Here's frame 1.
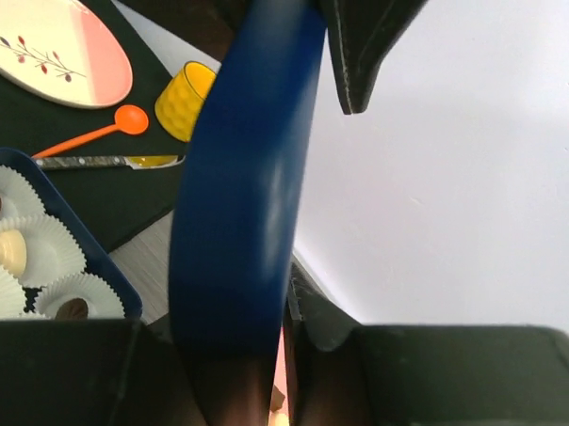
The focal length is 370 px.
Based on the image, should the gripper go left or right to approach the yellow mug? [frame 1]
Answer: Left
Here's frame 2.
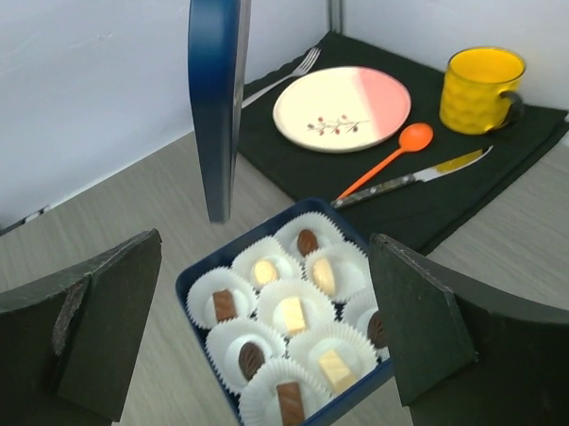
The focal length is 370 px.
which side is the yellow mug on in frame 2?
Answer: Right
